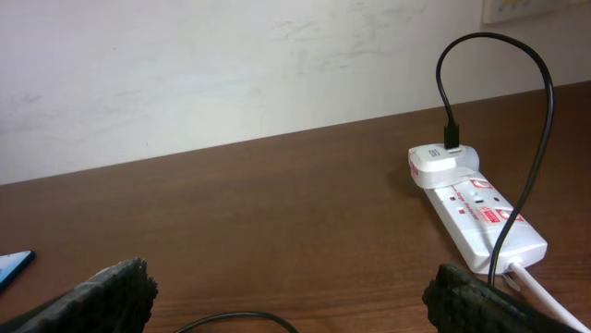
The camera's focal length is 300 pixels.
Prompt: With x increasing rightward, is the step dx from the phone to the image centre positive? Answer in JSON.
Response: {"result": "yes"}

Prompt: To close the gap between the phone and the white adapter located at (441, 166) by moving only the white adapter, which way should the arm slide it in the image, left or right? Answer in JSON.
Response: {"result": "left"}

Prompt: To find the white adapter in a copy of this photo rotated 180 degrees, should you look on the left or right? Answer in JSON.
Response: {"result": "left"}

